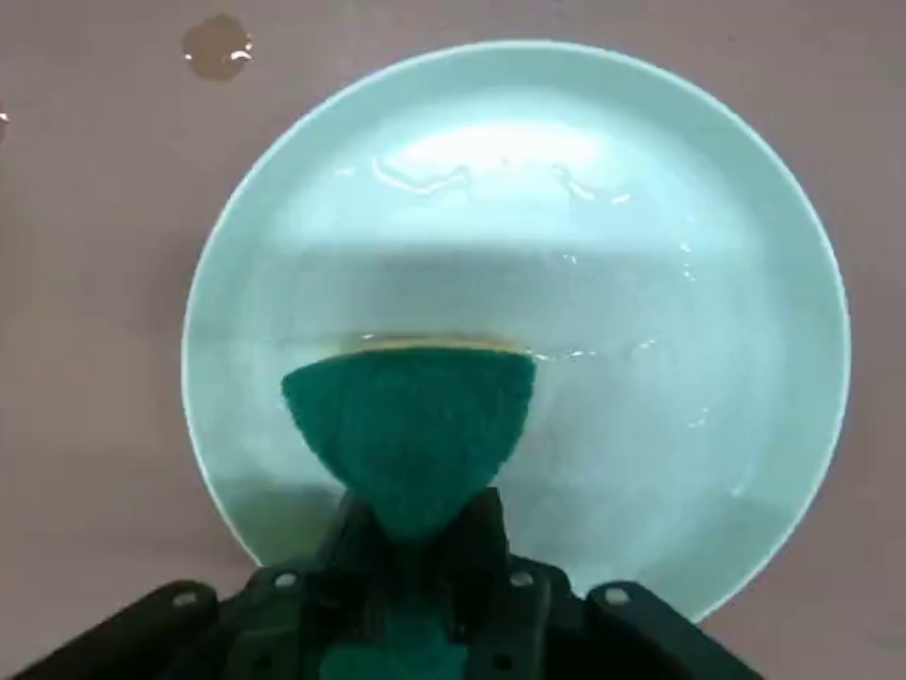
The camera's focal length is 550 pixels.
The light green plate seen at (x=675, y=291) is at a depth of 15.9 cm.
